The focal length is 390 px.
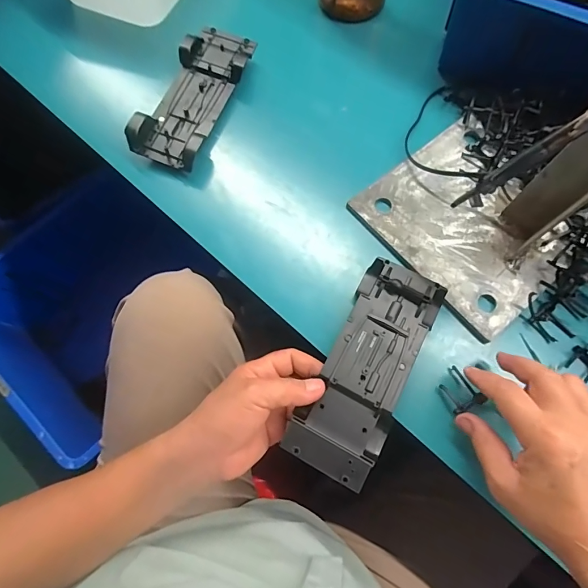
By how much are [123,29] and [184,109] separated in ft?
0.652

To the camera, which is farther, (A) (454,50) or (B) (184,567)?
(A) (454,50)

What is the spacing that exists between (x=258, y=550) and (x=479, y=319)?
28.3 centimetres

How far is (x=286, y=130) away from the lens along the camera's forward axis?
1.552 ft

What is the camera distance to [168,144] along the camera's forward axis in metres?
0.423

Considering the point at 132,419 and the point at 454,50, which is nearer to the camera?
the point at 132,419

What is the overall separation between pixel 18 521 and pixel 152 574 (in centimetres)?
12.2

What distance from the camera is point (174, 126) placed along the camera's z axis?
43.0 centimetres

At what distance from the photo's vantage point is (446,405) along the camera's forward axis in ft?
1.130

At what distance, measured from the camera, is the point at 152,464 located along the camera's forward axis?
0.294 metres

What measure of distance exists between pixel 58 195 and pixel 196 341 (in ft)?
2.421

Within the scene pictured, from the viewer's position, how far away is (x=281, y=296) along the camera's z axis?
38.3cm

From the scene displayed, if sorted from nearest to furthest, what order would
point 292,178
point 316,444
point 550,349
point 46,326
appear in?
point 316,444
point 550,349
point 292,178
point 46,326

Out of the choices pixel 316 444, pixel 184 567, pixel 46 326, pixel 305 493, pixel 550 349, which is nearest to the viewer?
pixel 184 567

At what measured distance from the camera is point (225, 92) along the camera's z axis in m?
0.449

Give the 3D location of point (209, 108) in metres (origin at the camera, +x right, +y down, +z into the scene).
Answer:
(-0.096, -0.211, 0.440)

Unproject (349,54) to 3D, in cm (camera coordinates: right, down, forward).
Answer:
(7.9, -34.3, 55.6)

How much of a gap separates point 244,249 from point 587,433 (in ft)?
1.036

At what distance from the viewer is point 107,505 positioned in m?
0.293

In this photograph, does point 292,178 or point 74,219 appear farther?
point 74,219

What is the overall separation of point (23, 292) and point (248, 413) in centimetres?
85.3

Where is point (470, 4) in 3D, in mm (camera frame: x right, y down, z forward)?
(196, -321, 430)

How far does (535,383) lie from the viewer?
0.957 feet
